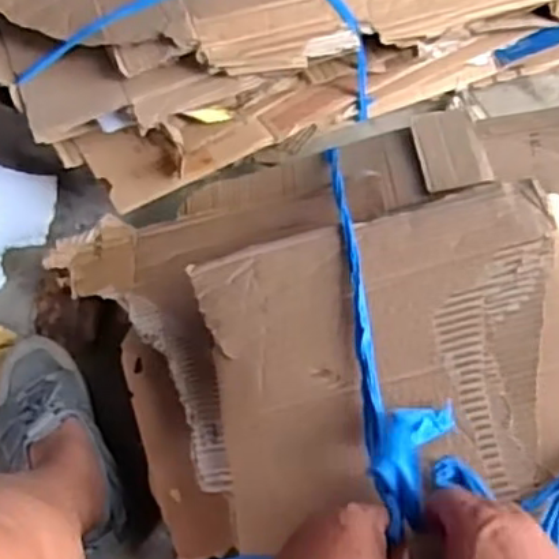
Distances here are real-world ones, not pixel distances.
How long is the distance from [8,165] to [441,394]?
0.69 m

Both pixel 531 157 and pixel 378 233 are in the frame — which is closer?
pixel 378 233

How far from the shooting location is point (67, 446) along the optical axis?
30.89 inches

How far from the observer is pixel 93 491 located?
742mm

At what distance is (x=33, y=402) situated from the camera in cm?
84.3

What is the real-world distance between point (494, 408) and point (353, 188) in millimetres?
280

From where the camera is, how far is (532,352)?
2.275 feet

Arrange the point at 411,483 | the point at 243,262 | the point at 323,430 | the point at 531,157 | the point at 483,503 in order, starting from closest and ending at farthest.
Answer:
the point at 483,503, the point at 411,483, the point at 323,430, the point at 243,262, the point at 531,157

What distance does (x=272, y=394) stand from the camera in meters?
0.72

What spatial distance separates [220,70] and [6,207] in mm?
338

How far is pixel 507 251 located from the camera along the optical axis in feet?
2.39

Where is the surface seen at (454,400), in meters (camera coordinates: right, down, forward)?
(0.146, 0.101, 0.687)

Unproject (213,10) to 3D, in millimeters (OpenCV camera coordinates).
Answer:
(-78, -316, 937)

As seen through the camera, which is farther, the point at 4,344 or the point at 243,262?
the point at 4,344

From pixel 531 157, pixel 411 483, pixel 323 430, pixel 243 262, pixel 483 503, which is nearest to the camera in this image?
pixel 483 503

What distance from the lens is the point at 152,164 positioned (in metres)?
0.99

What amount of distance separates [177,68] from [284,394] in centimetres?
41.9

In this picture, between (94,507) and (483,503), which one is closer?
(483,503)

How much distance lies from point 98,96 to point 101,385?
0.35 metres

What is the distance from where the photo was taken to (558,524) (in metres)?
0.61

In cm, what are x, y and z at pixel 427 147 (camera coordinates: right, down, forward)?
(15.6, -14.0, 86.4)

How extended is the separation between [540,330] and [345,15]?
464mm

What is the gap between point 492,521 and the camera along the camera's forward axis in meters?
0.53
